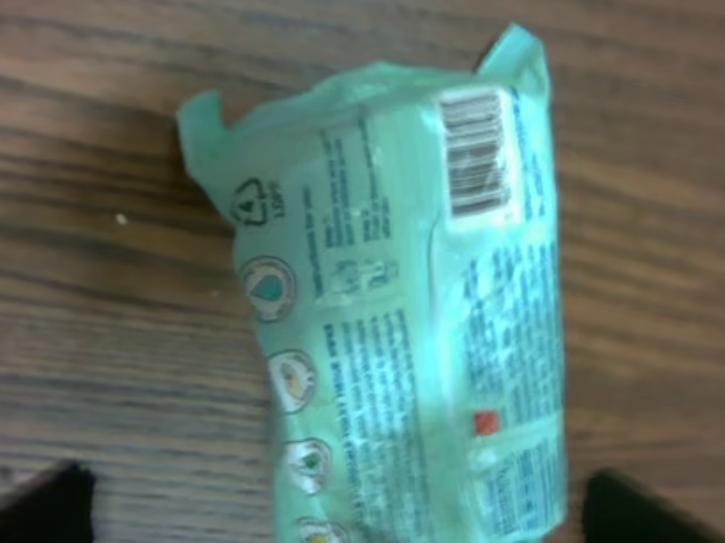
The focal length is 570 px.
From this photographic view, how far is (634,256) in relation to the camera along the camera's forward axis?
156mm

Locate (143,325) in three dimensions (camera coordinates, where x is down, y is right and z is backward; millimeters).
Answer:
(13, -52, -134)

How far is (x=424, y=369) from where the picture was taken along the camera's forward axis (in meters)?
0.119

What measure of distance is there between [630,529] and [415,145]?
0.243 feet

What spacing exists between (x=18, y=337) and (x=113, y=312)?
22 millimetres

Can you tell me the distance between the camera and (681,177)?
154 millimetres

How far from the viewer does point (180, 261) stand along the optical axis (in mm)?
133

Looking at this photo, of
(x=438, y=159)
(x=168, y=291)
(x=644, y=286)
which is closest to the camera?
(x=438, y=159)

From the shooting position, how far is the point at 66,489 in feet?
0.274

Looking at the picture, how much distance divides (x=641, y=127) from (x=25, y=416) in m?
0.169

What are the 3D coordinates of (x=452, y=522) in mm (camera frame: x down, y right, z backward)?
(56, 20, -126)

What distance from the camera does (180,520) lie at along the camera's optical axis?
144mm

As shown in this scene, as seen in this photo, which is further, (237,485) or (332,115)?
(237,485)

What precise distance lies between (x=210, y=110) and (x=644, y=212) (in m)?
0.114

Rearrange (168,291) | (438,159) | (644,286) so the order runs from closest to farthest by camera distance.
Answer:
(438,159), (168,291), (644,286)

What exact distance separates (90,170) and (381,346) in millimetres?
75

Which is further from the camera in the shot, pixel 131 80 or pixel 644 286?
pixel 644 286

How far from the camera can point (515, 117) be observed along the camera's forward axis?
11.8cm

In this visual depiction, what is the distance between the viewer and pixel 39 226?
0.126 m

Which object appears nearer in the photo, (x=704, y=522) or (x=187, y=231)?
(x=187, y=231)

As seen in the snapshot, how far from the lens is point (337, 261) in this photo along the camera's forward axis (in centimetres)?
11.2

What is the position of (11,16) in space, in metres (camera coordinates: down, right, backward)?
(-0.053, -0.073, -0.118)

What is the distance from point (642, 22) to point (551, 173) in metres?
0.055
